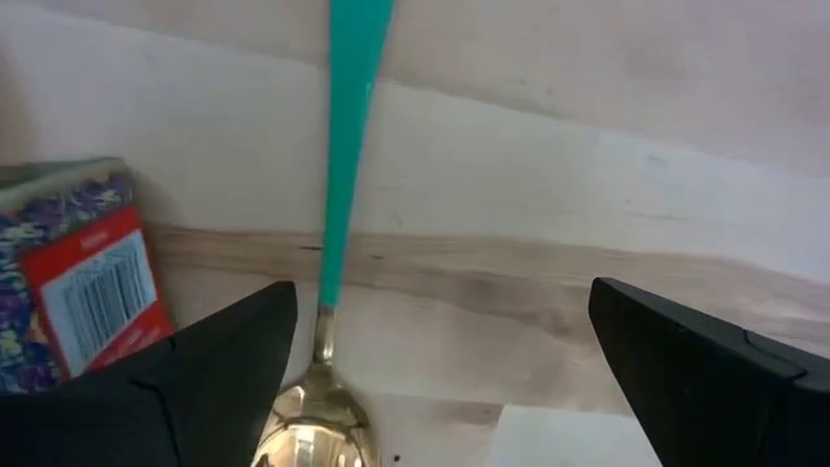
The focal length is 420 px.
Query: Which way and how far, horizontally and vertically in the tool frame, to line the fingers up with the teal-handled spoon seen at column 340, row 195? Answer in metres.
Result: 0.029m left / 0.026m up
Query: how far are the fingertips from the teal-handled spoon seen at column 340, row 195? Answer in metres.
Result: 0.040m
